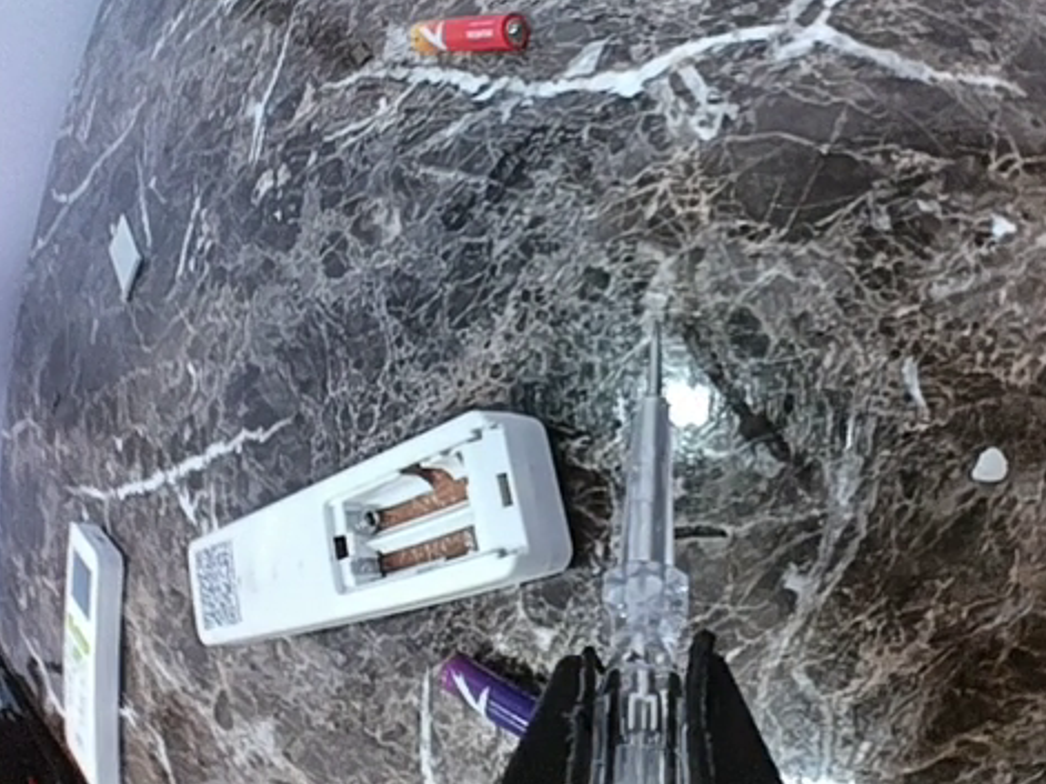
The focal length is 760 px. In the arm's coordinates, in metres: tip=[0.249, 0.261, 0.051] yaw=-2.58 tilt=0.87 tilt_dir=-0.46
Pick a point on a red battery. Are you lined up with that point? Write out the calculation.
Red battery: pixel (478, 32)
Spot straight below the gripper: (767, 636)
Offset right in the picture ~ -0.072 m
Offset up in the picture ~ 0.148 m
Picture right, in the arm's axes = (cos(yaw), sin(yaw)) = (cos(-2.58), sin(-2.58)) = (-0.846, -0.533)
Picture up, in the arm's axes = (-sin(yaw), cos(yaw)) = (0.533, -0.846)
Move = offset right * picture right + offset up * picture up = -0.072 * (-0.846, -0.533) + 0.148 * (0.533, -0.846) = (0.140, -0.087) m
Goal = tip + move = (0.249, 0.261) + (0.140, -0.087) = (0.389, 0.174) m
Distance to move = sqrt(0.140**2 + (-0.087)**2) = 0.165 m
Lined up (within 0.02 m)? 0.165 >= 0.02, so no
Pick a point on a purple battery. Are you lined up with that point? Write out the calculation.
Purple battery: pixel (489, 694)
Spot straight below the gripper: (767, 636)
Offset right in the picture ~ -0.061 m
Offset up in the picture ~ -0.017 m
Picture right, in the arm's axes = (cos(yaw), sin(yaw)) = (cos(-2.58), sin(-2.58)) = (-0.846, -0.533)
Picture up, in the arm's axes = (-sin(yaw), cos(yaw)) = (0.533, -0.846)
Move = offset right * picture right + offset up * picture up = -0.061 * (-0.846, -0.533) + (-0.017) * (0.533, -0.846) = (0.043, 0.047) m
Goal = tip + move = (0.249, 0.261) + (0.043, 0.047) = (0.292, 0.308) m
Distance to move = sqrt(0.043**2 + 0.047**2) = 0.064 m
Lined up (within 0.02 m)? 0.064 >= 0.02, so no
